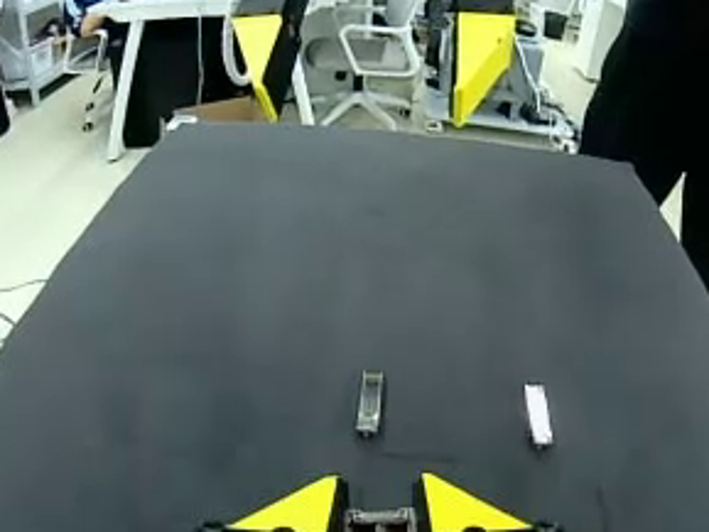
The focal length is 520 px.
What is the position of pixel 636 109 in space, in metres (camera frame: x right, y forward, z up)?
(0.468, 0.756, 0.273)

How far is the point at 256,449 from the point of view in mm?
329

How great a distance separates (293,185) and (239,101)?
1769 millimetres

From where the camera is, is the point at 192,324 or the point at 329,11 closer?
the point at 192,324

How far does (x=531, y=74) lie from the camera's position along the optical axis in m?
2.314

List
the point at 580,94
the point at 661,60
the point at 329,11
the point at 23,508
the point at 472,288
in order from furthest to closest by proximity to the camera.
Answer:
the point at 580,94 > the point at 329,11 > the point at 661,60 > the point at 472,288 > the point at 23,508

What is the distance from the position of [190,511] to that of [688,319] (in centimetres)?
45.7

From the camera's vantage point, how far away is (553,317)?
1.402ft

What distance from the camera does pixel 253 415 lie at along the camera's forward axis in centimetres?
35.1

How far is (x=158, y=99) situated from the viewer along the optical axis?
228.6cm

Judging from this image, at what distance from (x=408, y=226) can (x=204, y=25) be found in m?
1.989

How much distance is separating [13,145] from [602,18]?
4.030 m

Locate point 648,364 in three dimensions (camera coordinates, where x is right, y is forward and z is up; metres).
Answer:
(0.246, 0.381, -0.081)

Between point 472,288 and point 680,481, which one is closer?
point 680,481

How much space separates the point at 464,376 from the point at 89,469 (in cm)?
28.5

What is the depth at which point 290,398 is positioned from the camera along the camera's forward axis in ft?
1.193

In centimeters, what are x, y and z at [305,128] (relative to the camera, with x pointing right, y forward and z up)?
(-7.1, 71.3, 19.3)

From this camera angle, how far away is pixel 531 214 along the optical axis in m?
0.553

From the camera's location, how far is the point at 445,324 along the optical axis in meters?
0.422

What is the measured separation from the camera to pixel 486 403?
0.358 meters

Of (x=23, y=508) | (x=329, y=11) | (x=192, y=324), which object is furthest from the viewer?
(x=329, y=11)

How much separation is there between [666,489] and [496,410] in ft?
0.459

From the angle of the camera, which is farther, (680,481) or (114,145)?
(114,145)
